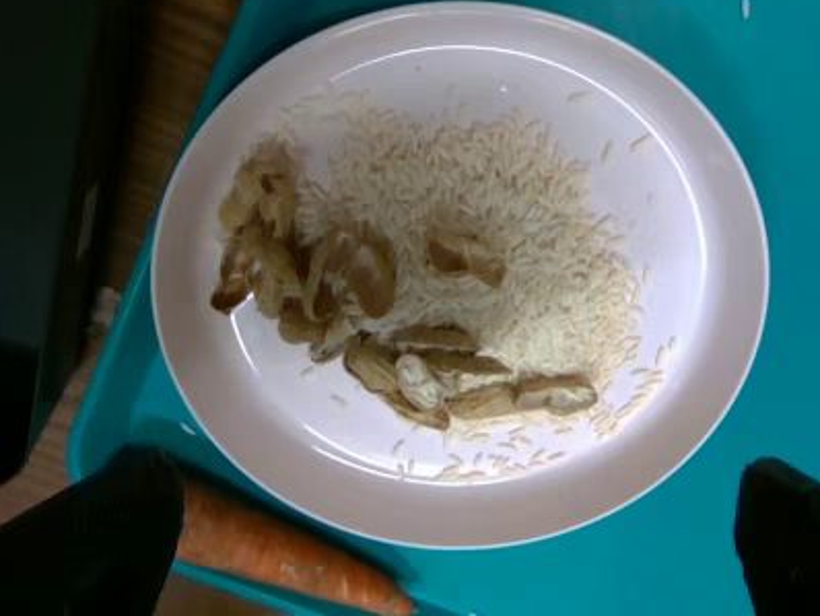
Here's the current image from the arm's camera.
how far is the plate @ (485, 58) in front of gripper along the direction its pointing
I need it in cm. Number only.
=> 12.2
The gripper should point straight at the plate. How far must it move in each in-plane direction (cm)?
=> right: 0.7 and up: 3.7
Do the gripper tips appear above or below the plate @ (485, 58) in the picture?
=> below
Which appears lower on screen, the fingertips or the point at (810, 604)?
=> the point at (810, 604)
